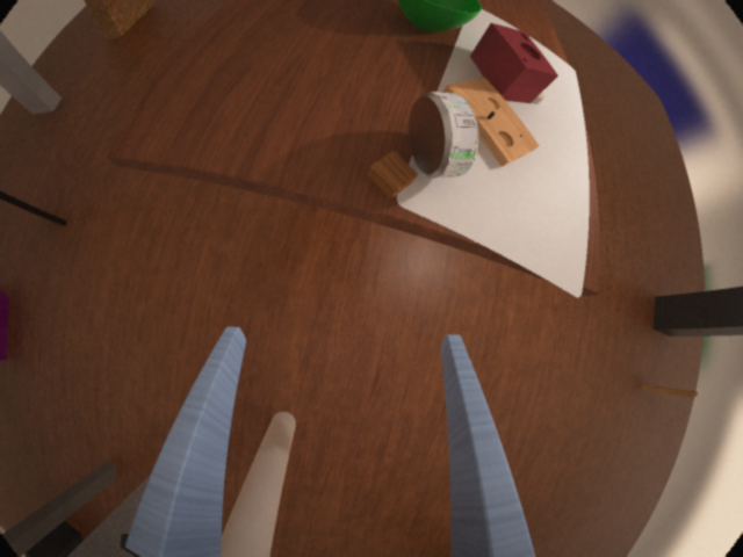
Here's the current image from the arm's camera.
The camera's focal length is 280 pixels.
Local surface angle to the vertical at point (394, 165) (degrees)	90
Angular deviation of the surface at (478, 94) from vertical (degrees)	90
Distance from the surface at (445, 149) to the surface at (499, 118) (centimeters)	16.4
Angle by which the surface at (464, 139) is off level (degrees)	39
